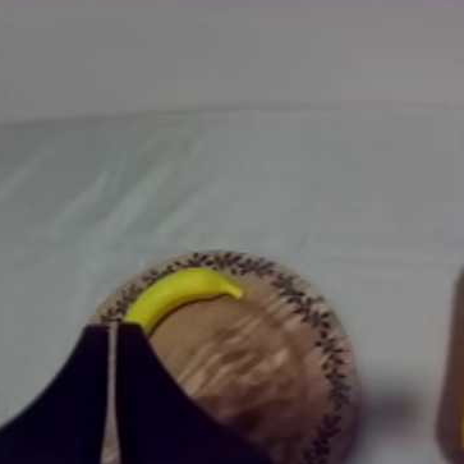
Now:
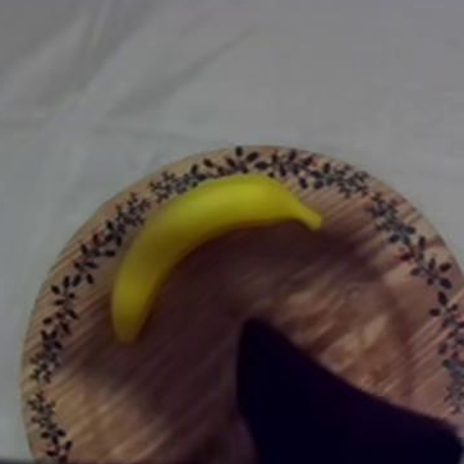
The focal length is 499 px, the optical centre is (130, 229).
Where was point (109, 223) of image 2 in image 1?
[118, 301]
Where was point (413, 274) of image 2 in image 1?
[303, 321]
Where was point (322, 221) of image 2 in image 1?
[243, 294]
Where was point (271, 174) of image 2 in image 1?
[214, 268]
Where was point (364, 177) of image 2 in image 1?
[272, 264]
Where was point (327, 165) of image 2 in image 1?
[249, 259]
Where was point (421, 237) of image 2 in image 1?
[308, 297]
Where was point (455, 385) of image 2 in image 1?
[336, 390]
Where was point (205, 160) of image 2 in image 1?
[175, 261]
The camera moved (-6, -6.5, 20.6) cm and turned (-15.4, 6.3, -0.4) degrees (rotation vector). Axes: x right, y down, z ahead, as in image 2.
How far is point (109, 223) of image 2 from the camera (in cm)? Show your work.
In image 1: (118, 301)
Lens distortion: small
With the camera's turn undone = (118, 301) rotated by (15.4, -6.3, 0.4) degrees = (62, 166)
Disparity in y = 166 - 223 = -57 px
Pixels from centre = 166 - 229 = -63 px
Depth = (focal length * move down - pixels from centre * move ahead) / disparity = (499 * (-6.5) - (-63) * 20.6) / (-57) = (-3243.5 - (-1297.8)) / (-57) = -1945.7 / (-57) = 34.1 cm
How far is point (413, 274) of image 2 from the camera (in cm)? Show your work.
In image 1: (303, 321)
Lens distortion: too large to triangulate
Depth ≈ 27.4 cm
